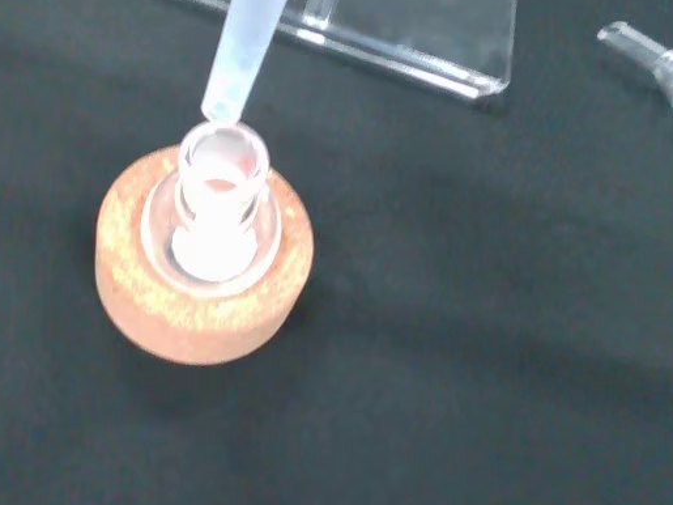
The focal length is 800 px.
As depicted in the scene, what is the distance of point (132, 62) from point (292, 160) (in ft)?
0.27

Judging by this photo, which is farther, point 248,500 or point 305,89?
point 305,89

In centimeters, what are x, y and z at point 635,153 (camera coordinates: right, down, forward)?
(15.6, -5.2, 42.1)

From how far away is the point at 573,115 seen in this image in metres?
0.42

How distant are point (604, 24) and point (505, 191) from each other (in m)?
0.15

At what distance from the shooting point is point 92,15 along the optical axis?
35.8 centimetres

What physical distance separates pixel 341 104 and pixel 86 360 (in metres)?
0.17

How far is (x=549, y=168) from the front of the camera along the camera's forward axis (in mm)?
399

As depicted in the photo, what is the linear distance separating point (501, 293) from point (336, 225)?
0.08 meters

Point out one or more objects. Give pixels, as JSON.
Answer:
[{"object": "cork ring", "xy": [153, 281]}]

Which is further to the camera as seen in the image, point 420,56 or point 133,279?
point 420,56

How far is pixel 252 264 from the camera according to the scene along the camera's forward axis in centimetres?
28.6

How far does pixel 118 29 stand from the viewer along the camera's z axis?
1.177 feet

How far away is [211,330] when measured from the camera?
276 mm

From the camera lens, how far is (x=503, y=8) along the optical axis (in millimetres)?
441

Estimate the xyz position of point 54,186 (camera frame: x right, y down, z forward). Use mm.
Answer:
(-111, -26, 314)

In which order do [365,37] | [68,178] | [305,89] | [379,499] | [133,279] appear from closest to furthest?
[133,279]
[379,499]
[68,178]
[305,89]
[365,37]

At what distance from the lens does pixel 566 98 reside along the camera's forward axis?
42.5 centimetres
